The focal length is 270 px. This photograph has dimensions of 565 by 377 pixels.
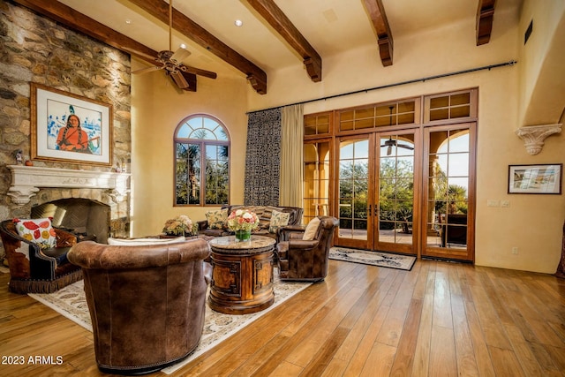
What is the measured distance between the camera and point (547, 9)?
3070 mm

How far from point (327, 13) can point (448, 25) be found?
2.19m

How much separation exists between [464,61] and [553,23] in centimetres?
192

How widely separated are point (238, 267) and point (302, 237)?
69.3 inches

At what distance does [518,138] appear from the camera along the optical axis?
4.31 metres

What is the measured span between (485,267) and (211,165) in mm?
6131

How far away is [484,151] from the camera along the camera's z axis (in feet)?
14.9

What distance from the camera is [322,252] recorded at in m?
3.67

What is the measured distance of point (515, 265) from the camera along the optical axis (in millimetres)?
4324

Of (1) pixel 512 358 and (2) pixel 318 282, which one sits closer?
(1) pixel 512 358

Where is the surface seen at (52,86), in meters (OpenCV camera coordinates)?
(-3.94, -1.74, 4.66)

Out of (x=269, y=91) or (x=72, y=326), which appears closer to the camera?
(x=72, y=326)

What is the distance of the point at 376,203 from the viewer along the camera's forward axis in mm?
5477

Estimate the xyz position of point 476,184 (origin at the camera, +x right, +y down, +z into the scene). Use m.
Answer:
(3.28, -0.06, 4.61)

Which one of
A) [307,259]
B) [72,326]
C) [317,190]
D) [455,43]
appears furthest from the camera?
[317,190]

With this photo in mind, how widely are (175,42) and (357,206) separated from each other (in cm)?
502

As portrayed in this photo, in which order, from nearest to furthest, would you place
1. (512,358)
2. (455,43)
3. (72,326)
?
1. (512,358)
2. (72,326)
3. (455,43)

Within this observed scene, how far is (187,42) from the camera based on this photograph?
18.0ft

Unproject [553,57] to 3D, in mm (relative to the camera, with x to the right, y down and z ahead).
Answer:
(3079, -1482, 3088)

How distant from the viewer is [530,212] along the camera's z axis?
4234mm

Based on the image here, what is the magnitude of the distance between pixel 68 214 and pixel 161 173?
202 centimetres

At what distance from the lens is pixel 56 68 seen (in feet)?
15.5
